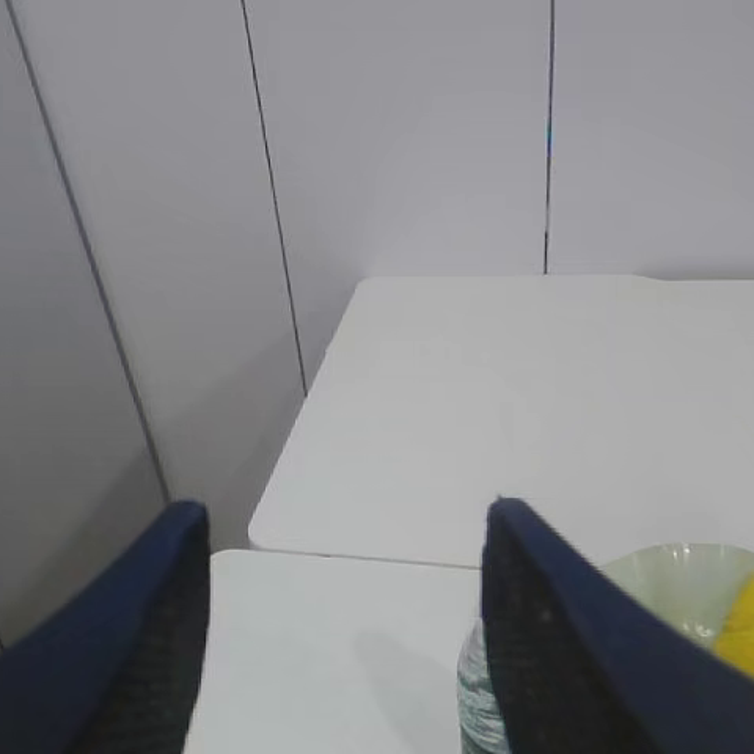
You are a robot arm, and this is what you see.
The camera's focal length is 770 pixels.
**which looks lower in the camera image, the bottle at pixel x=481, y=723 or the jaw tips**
The bottle at pixel x=481, y=723.

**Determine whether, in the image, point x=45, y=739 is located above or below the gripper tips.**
Below.

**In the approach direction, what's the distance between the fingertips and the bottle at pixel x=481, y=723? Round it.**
24 cm.

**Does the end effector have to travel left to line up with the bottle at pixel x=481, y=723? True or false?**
False.

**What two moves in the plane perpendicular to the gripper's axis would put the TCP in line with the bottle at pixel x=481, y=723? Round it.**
8 cm to the right, 28 cm down.

